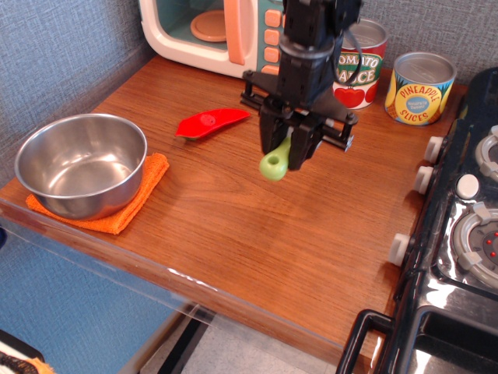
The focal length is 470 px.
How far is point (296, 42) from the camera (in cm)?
32.6
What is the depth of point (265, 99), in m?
0.38
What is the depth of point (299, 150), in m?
0.38
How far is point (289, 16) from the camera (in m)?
0.32
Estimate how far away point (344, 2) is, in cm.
30.2
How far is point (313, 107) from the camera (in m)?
0.35
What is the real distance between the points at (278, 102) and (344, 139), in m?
0.06
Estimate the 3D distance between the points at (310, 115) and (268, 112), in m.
0.03
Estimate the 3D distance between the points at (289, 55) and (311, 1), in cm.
3.8
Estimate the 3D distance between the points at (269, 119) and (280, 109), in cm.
1.2
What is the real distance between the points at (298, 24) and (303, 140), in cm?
9.1
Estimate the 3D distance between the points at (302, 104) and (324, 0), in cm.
7.8
